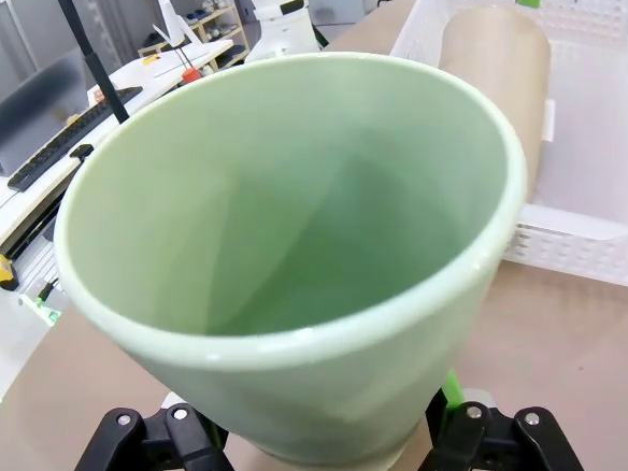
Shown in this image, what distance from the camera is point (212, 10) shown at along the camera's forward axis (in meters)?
2.855

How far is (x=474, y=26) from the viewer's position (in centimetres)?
22.1

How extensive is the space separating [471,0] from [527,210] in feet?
0.902

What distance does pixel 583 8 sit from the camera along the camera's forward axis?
10.16 inches

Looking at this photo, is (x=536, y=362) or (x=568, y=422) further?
(x=536, y=362)

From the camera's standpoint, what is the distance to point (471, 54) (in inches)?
8.52

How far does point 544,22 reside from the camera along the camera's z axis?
294mm

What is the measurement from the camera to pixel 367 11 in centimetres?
338.1

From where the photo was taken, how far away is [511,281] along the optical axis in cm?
21.4

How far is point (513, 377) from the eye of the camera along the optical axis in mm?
173

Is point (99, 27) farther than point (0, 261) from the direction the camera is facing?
Yes

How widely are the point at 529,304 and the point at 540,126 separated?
11.0 centimetres

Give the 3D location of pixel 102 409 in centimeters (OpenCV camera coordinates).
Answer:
(-14.0, 11.3, 21.4)

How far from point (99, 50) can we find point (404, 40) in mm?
2811

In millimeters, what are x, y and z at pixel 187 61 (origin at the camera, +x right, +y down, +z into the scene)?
(-368, -502, 1018)

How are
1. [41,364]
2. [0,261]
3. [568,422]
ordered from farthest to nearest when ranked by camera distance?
[0,261], [41,364], [568,422]

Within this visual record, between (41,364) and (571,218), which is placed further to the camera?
(41,364)

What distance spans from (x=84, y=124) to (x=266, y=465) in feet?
3.213

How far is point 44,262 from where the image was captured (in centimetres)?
61.3

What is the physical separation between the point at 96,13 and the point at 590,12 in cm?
293.5

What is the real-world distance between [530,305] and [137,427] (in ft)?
0.672

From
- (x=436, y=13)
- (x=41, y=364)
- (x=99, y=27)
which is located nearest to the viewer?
(x=41, y=364)

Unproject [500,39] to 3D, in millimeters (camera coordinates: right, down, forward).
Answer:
(120, -129, 212)
